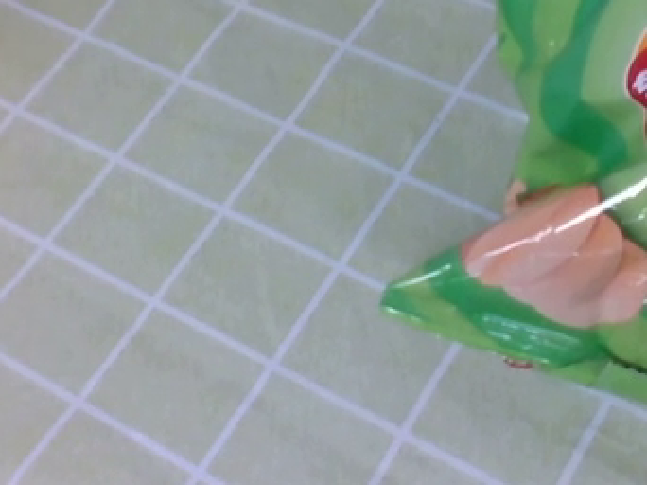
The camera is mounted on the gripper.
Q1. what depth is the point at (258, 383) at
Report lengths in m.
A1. 0.354

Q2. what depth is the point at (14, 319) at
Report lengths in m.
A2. 0.379

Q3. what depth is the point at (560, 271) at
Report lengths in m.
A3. 0.291

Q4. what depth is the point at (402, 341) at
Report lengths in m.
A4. 0.352

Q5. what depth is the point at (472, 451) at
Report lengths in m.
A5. 0.332

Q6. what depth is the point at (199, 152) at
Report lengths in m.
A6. 0.400

